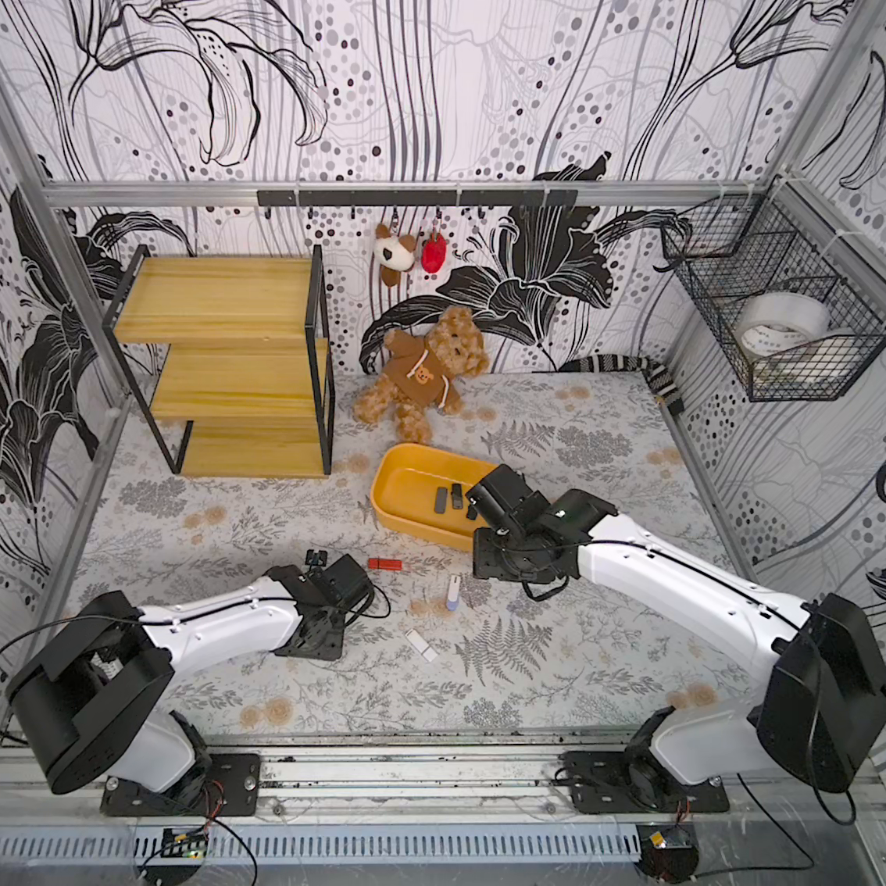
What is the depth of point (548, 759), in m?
0.780
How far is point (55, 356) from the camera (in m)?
1.029
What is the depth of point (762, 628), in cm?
44.5
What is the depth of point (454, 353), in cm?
110.2
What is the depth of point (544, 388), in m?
1.218
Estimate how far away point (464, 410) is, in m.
1.185
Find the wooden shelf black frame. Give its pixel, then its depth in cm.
(227, 359), 103.9 cm
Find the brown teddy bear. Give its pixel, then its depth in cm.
(425, 373), 112.2 cm
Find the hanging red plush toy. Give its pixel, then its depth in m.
(434, 250), 0.959 m
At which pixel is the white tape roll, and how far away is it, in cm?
(766, 324), 79.4 cm
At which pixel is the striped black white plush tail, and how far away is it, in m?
(653, 370), 1.234 m
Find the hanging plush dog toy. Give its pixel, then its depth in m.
(396, 255), 0.963 m
